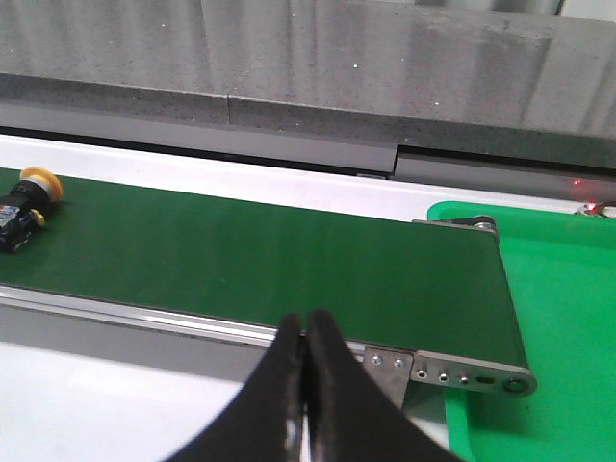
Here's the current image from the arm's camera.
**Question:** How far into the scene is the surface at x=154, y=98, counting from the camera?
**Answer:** 61.0 centimeters

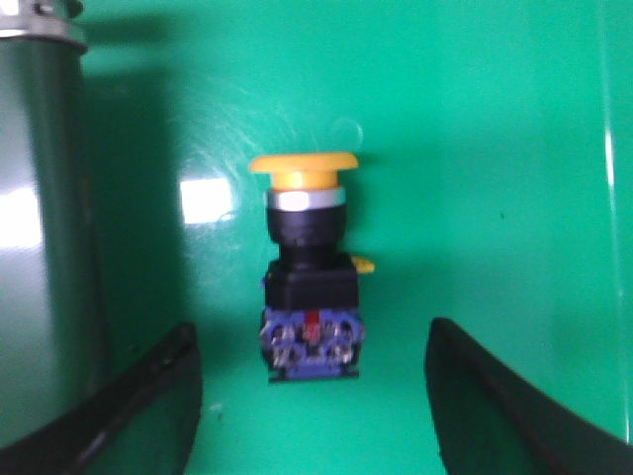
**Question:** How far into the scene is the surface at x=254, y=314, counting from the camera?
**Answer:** 20.0 centimeters

